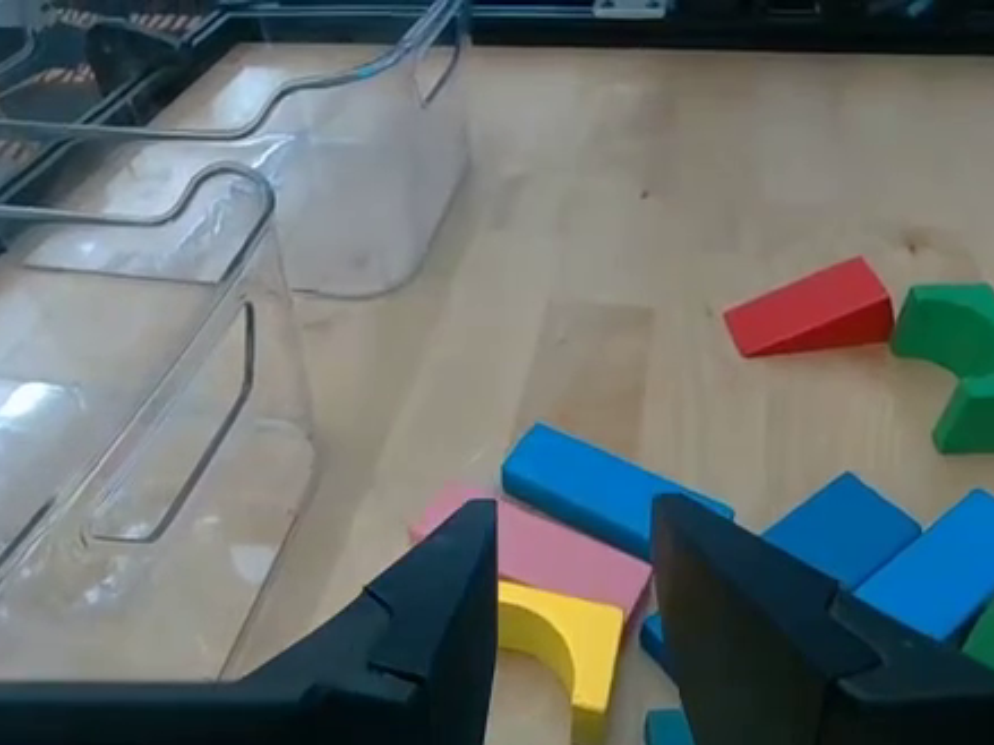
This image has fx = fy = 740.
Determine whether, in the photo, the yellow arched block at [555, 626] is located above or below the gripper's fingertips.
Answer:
Below.
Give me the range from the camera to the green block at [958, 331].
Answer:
About 271 mm.
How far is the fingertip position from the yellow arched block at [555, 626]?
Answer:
About 89 mm.
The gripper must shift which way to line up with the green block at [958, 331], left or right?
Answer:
Right.
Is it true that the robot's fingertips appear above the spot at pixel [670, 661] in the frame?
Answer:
Yes.
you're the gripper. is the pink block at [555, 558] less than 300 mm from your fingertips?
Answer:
Yes.
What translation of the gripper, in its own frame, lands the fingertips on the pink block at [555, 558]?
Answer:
5 mm right, 60 mm down and 97 mm forward.
